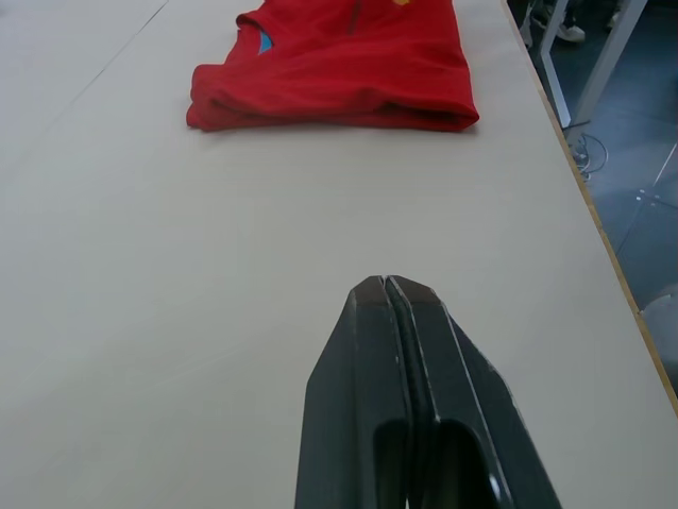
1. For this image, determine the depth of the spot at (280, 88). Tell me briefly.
315 mm from the camera.
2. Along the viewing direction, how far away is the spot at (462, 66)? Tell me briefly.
336 mm or so.
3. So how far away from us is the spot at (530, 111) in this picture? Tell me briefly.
Approximately 309 mm.
